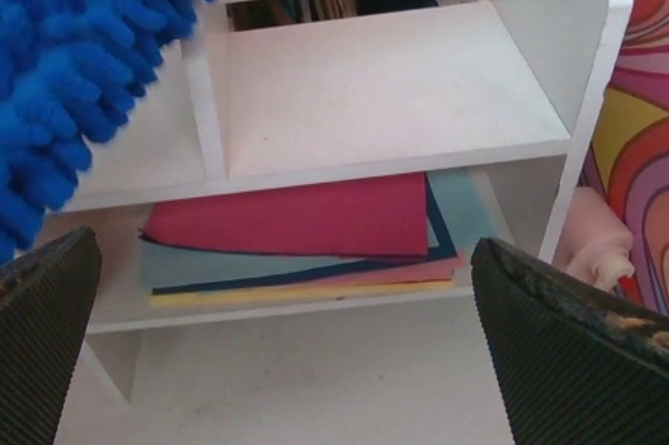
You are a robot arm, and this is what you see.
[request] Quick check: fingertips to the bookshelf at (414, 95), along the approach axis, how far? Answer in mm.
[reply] 178 mm
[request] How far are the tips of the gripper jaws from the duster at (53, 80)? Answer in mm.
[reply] 95 mm
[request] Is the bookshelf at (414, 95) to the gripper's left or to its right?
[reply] Right
